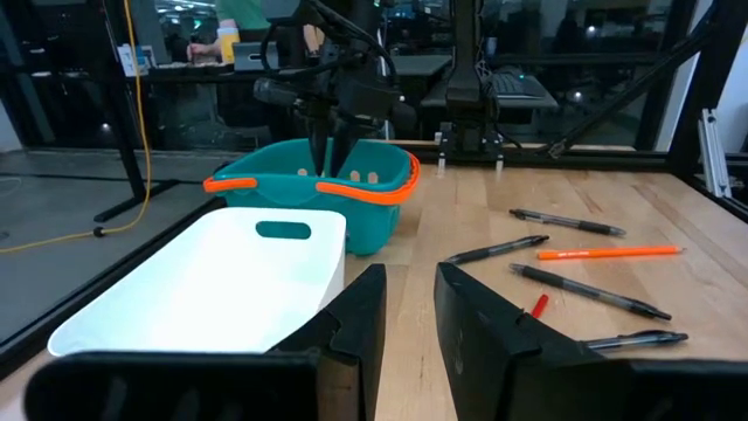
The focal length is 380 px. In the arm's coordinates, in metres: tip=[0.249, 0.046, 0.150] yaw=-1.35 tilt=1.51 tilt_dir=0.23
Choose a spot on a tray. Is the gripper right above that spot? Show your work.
Tray: at (210, 291)
Spot straight below the gripper: below the picture
Gap right in the picture ≈ -0.168 m
Gap up in the picture ≈ 0.197 m
Picture right, in the arm's axes = (cos(yaw), sin(yaw)) = (cos(-1.35), sin(-1.35)) = (0.219, -0.976)
Picture up, in the arm's axes = (-sin(yaw), cos(yaw)) = (0.976, 0.219)
Move = gap right × picture right + gap up × picture up = -0.168 × (0.219, -0.976) + 0.197 × (0.976, 0.219) = (0.155, 0.207) m
New position = tip + move = (0.249, 0.046) + (0.155, 0.207) = (0.404, 0.253) m
Length of the move = √(0.155² + 0.207²) = 0.259 m
Lined up (within 0.02 m)? 0.259 ≥ 0.02, so no
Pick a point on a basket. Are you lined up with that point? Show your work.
Basket: at (350, 205)
Spot straight below the gripper: below the picture
Gap right in the picture ≈ -0.042 m
Gap up in the picture ≈ 0.277 m
Picture right, in the arm's axes = (cos(yaw), sin(yaw)) = (cos(-1.35), sin(-1.35)) = (0.219, -0.976)
Picture up, in the arm's axes = (-sin(yaw), cos(yaw)) = (0.976, 0.219)
Move = gap right × picture right + gap up × picture up = -0.042 × (0.219, -0.976) + 0.277 × (0.976, 0.219) = (0.261, 0.102) m
New position = tip + move = (0.249, 0.046) + (0.261, 0.102) = (0.510, 0.148) m
Length of the move = √(0.261² + 0.102²) = 0.280 m
Lined up (within 0.02 m)? 0.280 ≥ 0.02, so no
